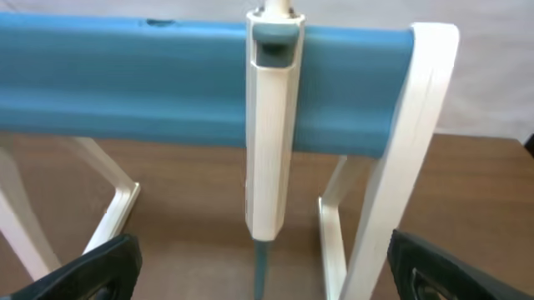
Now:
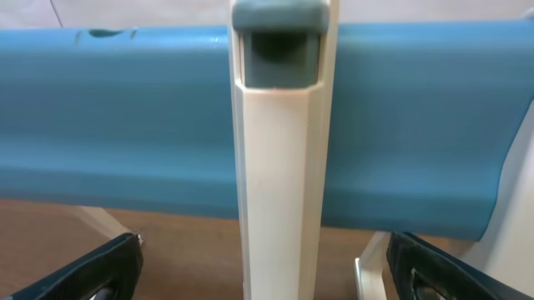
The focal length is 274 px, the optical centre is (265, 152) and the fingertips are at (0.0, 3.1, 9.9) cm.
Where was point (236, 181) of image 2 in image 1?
[245, 120]
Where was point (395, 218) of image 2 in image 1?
[335, 145]
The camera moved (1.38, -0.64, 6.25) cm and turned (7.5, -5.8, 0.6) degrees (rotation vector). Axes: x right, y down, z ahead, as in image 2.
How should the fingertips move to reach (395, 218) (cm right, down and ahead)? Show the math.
Match in image 1: (335, 145)
Lens distortion: small
Without the rotation = (335, 145) rotated by (-7.5, 5.8, -0.6) degrees = (366, 180)
Parallax in y = 180 − 218 = -38 px
Pixels from centre = 180 − 152 = 28 px
Depth = (focal length × move down − pixels from centre × move ahead) ÷ parallax = (274 × (-0.64) − 28 × 6.25) ÷ (-38) = (-175.36 − 175) ÷ (-38) = -350.36 ÷ (-38) = 9.2 cm
Right of the camera = (x − centre x) × depth ÷ focal length = (395 − 265) × 9.2 ÷ 274 = 4.4 cm
Down from the camera = (y − centre y) × depth ÷ focal length = (218 − 152) × 9.2 ÷ 274 = 2.2 cm
From the fingertips = (right, down, depth) − fingertips = (4.4, 2.2, 9.2) − (0.0, 3.1, 9.9) = (4.4, -0.9, -0.7) cm
Between the fingers? maybe
